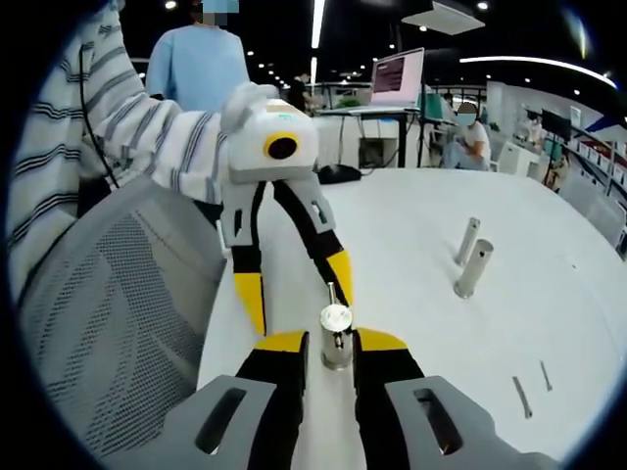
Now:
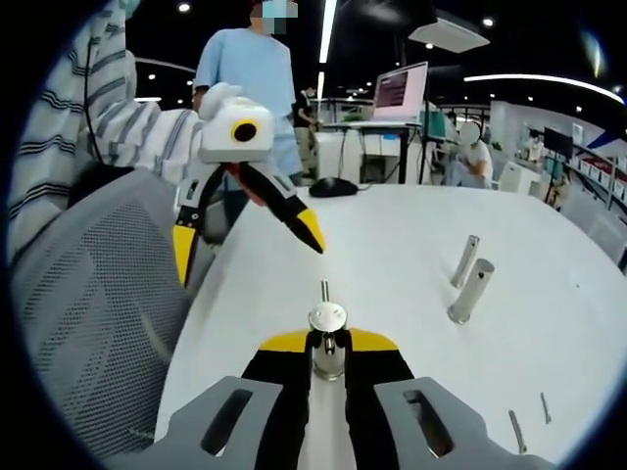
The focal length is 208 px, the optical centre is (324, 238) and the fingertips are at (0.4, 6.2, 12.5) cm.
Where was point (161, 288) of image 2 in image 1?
[180, 288]
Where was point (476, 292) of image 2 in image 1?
[478, 269]
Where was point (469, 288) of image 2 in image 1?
[471, 266]
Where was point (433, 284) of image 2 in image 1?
[437, 263]
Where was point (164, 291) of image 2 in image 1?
[183, 291]
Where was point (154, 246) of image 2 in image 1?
[169, 249]
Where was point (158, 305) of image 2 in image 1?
[180, 307]
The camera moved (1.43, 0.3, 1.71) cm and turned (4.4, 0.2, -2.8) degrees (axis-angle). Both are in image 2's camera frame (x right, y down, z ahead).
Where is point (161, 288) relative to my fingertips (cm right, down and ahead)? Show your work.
In image 1: (180, 288)
Lens distortion: too large to triangulate
Depth ≈ 16.4 cm
Right of the camera ≈ -17.2 cm
Down from the camera ≈ 5.3 cm
From the fingertips = (right, down, depth) - fingertips = (-17.2, 5.3, 16.4) - (0.4, 6.2, 12.5) = (-17.6, -0.9, 3.9) cm
Is that point where the fingertips would close? no
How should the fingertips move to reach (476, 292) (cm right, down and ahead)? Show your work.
In image 1: (478, 269)
Lens distortion: too large to triangulate
Depth ≈ 13.8 cm
Right of the camera ≈ 13.0 cm
Down from the camera ≈ 4.6 cm
From the fingertips = (right, down, depth) - fingertips = (13.0, 4.6, 13.8) - (0.4, 6.2, 12.5) = (12.6, -1.6, 1.3) cm
Is that point where the fingertips would close? no
